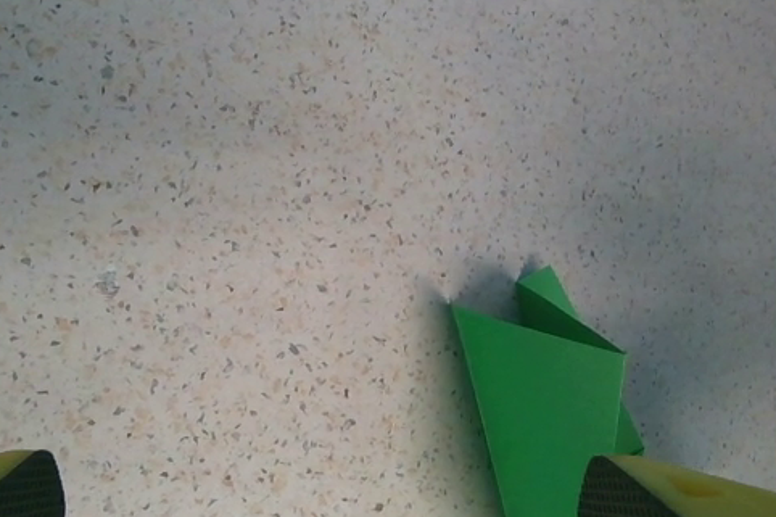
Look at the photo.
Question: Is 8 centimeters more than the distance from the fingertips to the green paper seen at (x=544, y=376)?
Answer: No

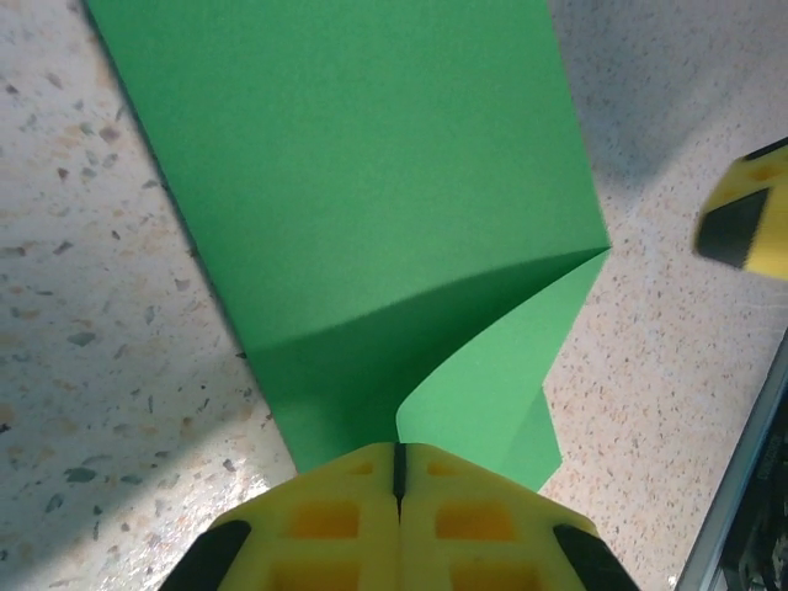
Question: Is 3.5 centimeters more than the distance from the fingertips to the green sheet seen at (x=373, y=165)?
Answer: No

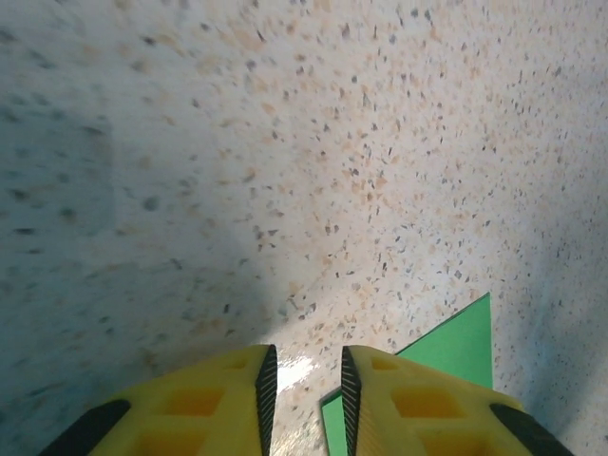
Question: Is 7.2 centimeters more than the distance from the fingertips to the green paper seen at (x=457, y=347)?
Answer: No

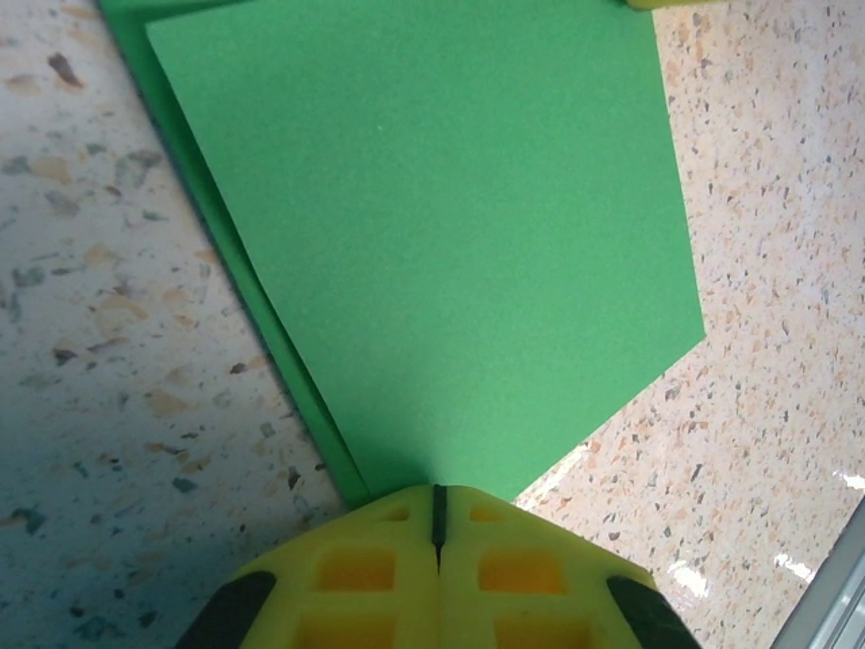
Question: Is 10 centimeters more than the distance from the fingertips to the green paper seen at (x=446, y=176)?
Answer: Yes

